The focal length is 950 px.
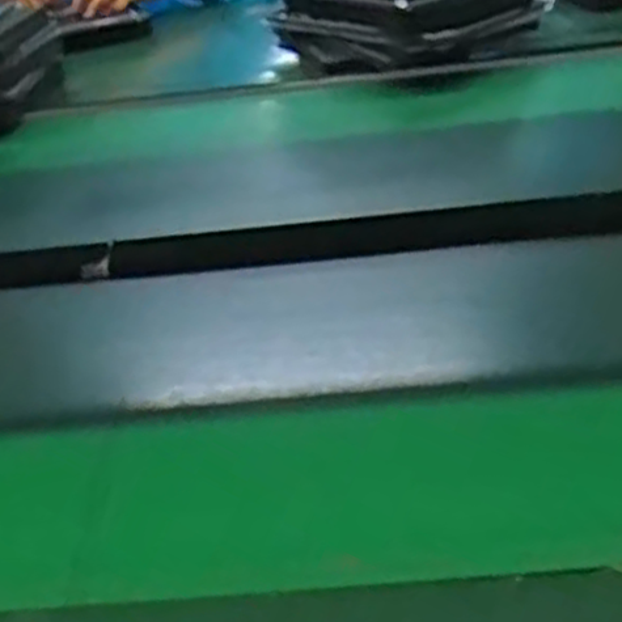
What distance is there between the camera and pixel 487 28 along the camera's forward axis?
0.94 m

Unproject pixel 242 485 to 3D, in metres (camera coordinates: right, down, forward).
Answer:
(-0.035, 0.090, 0.486)

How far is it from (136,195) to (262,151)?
0.408 feet

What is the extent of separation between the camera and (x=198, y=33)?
125.5 centimetres

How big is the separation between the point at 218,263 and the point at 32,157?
0.33 meters

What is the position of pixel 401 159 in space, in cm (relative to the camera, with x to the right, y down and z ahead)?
(8.6, -14.4, 91.1)

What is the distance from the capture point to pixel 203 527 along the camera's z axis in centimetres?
46.8

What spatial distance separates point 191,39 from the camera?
124.9 centimetres

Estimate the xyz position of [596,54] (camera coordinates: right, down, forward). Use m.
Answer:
(0.299, -0.269, 1.018)

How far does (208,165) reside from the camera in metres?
0.88

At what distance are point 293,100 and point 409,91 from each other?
11.6cm

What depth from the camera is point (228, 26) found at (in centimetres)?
128.8

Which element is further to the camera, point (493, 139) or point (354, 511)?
point (493, 139)

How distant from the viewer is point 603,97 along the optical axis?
989 millimetres

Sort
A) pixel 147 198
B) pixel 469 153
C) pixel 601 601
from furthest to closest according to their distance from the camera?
1. pixel 469 153
2. pixel 147 198
3. pixel 601 601

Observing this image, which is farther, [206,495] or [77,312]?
[77,312]

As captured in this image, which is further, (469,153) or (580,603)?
(469,153)

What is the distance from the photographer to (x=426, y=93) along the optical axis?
950 mm

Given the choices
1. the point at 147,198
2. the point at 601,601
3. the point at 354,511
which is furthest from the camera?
the point at 147,198

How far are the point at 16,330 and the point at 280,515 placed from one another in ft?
0.87

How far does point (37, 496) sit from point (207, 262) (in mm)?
245

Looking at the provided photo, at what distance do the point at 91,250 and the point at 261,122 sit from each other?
10.49 inches

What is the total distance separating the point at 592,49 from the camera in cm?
102.0
